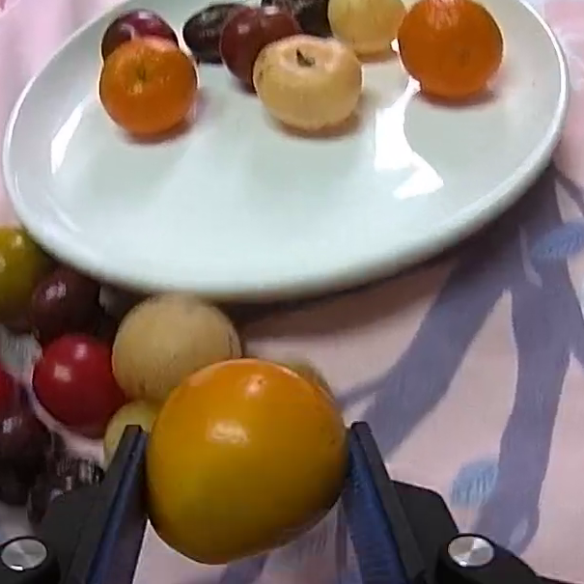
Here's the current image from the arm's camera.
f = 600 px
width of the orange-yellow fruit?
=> about 3.6cm
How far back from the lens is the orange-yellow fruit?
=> about 9.6cm
